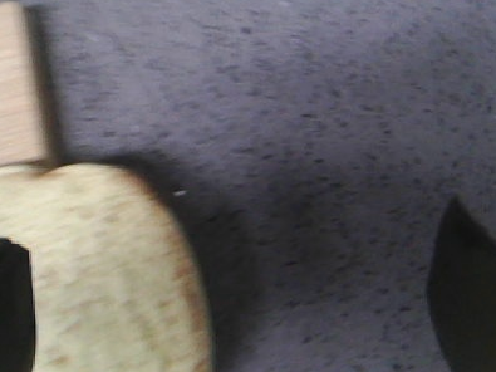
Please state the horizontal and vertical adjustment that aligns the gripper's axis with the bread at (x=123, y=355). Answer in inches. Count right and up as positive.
-1.3, -2.8
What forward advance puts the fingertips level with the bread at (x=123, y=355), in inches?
2.3
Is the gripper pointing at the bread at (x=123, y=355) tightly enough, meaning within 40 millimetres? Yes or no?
no
